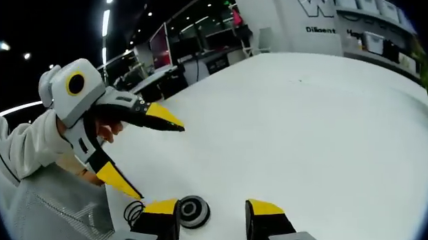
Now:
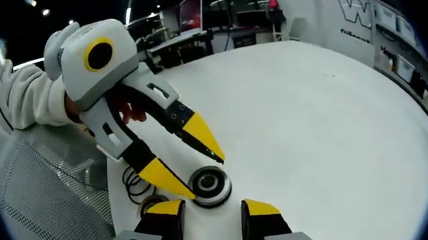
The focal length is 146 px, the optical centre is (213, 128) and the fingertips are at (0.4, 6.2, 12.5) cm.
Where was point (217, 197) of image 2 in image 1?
[197, 219]
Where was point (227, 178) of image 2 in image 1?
[204, 203]
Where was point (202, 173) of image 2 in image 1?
[184, 202]
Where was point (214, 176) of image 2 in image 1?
[193, 203]
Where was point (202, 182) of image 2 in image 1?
[185, 209]
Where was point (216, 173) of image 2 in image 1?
[194, 201]
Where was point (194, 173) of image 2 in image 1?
[178, 203]
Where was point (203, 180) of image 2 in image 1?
[185, 207]
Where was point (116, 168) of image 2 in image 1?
[116, 204]
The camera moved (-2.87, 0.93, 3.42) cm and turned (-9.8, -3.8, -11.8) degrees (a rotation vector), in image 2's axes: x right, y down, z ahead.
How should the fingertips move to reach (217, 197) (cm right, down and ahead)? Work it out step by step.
Same point in image 1: (197, 219)
Lens distortion: too large to triangulate
Depth by eye: about 11.9 cm
Right of the camera: about 0.4 cm
Down from the camera: about 6.1 cm
From the fingertips = (right, down, depth) - fingertips = (0.4, 6.1, 11.9) - (0.4, 6.2, 12.5) = (0.0, -0.1, -0.6) cm
Would closing now pinch that exact spot? yes
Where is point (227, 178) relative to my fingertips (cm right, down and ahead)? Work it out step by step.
Same point in image 1: (204, 203)
Lens distortion: too large to triangulate
Depth by eye: about 13.1 cm
Right of the camera: about 1.4 cm
Down from the camera: about 4.7 cm
From the fingertips = (right, down, depth) - fingertips = (1.4, 4.7, 13.1) - (0.4, 6.2, 12.5) = (1.0, -1.5, 0.6) cm
Would closing now pinch that exact spot? maybe
